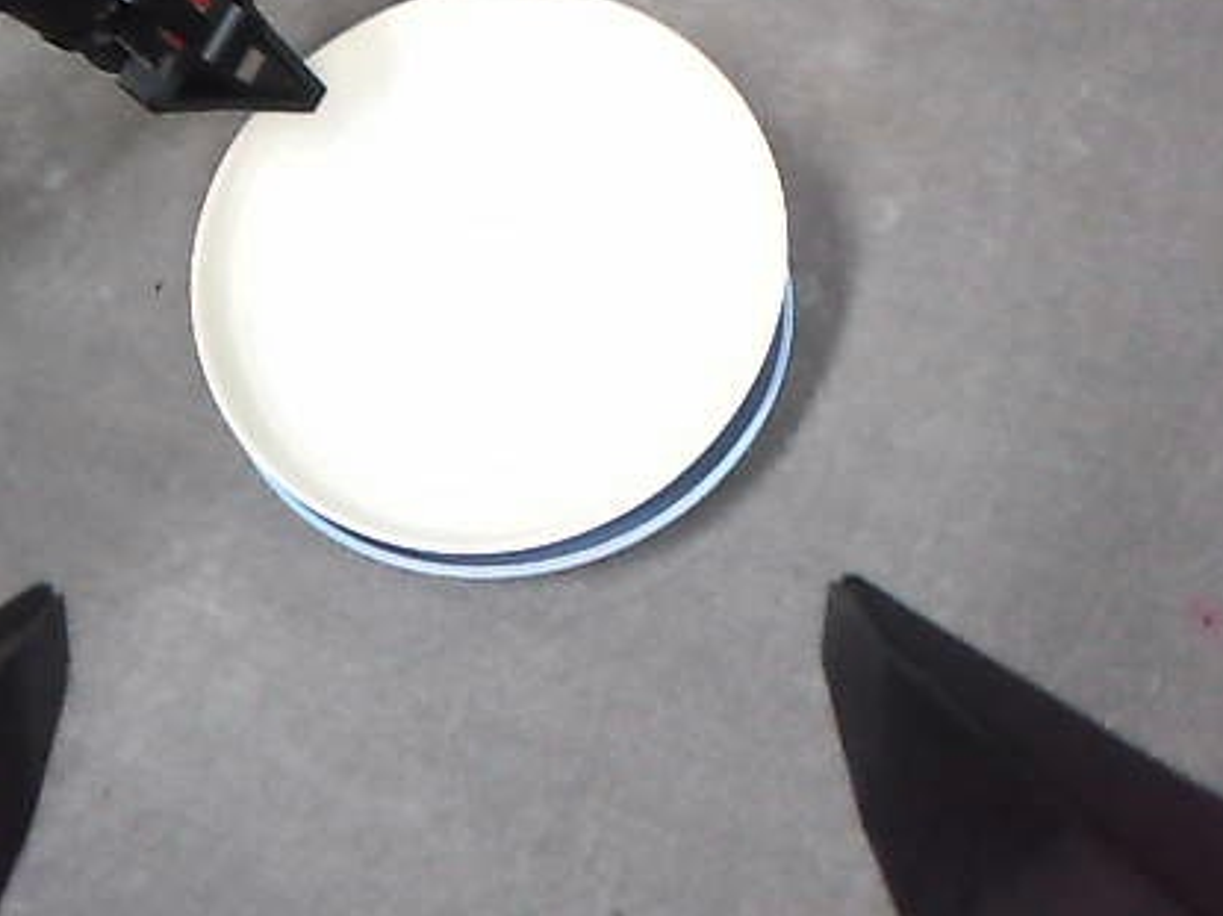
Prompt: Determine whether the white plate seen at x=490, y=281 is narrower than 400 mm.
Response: Yes

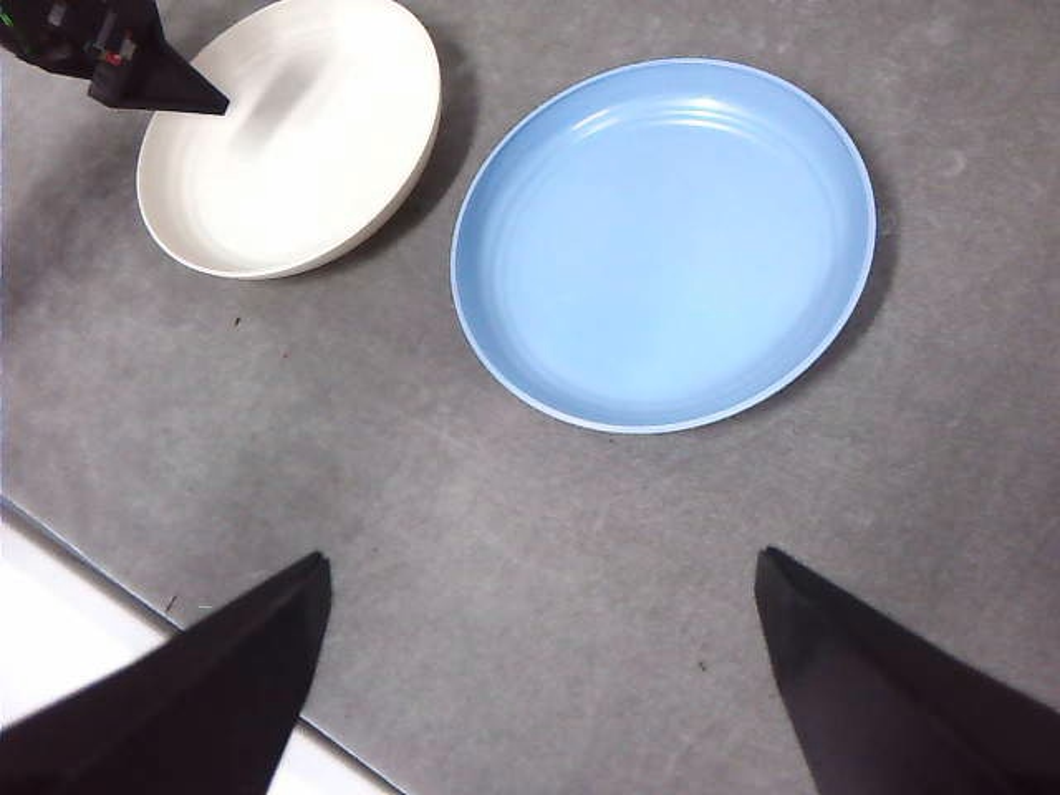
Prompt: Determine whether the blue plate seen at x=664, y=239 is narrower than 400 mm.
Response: Yes

